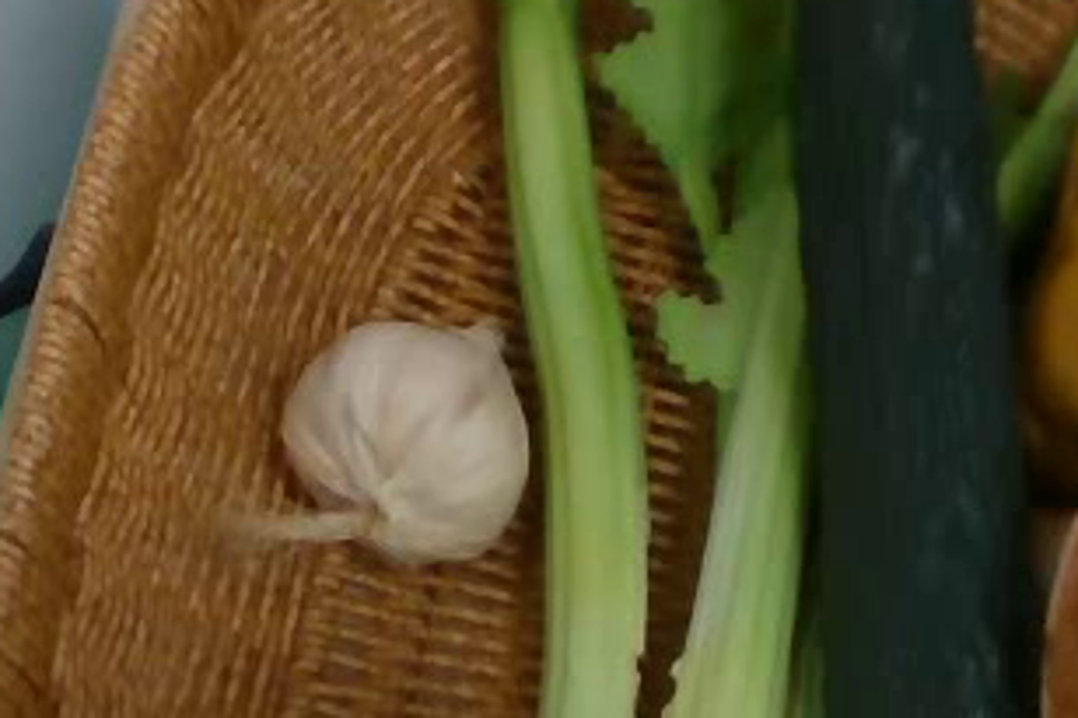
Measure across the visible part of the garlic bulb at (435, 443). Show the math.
True span ~ 5.0 cm
Edges: (280, 423), (530, 456)
Span in the image = sqrt((530 - 280)**2 + (456 - 423)**2) = 252 px
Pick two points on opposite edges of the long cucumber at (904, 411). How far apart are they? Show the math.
True span ~ 3.4 cm
Edges: (816, 417), (1015, 404)
Span in the image = sqrt((1015 - 816)**2 + (417 - 404)**2) = 199 px
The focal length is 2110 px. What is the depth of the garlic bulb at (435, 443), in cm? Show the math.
Distance from the camera = focal length * true span / span in the image = 2110 * 5.0 / 252 = 41.9 cm
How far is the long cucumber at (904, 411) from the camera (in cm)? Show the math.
Distance from the camera = focal length * true span / span in the image = 2110 * 3.4 / 199 = 36.1 cm
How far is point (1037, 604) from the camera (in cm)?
36.9
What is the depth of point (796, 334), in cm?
41.5
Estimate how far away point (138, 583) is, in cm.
41.7
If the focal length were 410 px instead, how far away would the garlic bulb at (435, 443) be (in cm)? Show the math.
Distance from the camera = focal length * true span / span in the image = 410 * 5.0 / 252 = 8.1 cm
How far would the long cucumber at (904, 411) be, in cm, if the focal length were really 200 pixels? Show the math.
Distance from the camera = focal length * true span / span in the image = 200 * 3.4 / 199 = 3.4 cm
